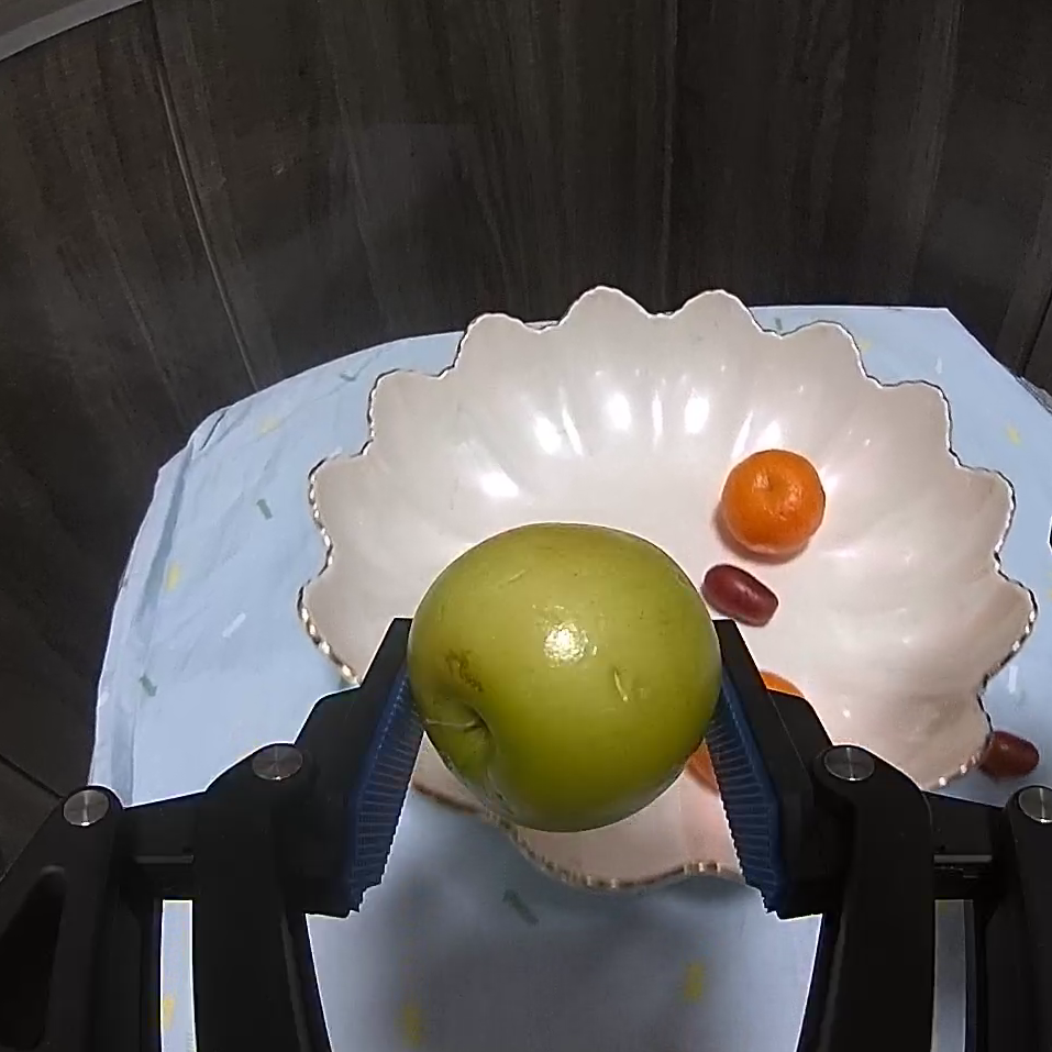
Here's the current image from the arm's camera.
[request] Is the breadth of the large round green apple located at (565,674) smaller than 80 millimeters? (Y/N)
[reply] Y
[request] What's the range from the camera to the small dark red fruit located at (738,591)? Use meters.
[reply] 0.267
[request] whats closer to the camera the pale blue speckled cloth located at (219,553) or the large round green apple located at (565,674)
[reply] large round green apple
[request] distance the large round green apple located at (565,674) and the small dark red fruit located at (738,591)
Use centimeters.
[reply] 20.2
